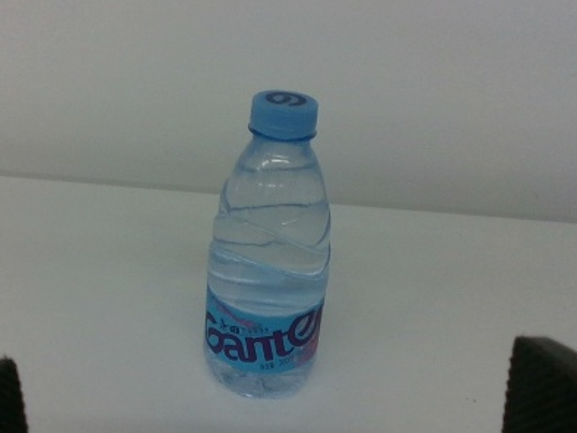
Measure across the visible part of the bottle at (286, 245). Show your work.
Physical span ~ 6.0 cm
Edges: (213, 239), (328, 249)
Apparent span = sqrt((328 - 213)**2 + (249 - 239)**2) = 115 px
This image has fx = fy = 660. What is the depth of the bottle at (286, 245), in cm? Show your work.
Distance = focal length * physical span / apparent span = 660 * 6.0 / 115 = 34.4 cm
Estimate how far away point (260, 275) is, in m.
0.334
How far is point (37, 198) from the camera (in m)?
0.576
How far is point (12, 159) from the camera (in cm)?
63.6
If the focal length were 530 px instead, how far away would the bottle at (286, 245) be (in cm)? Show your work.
Distance = focal length * physical span / apparent span = 530 * 6.0 / 115 = 27.7 cm
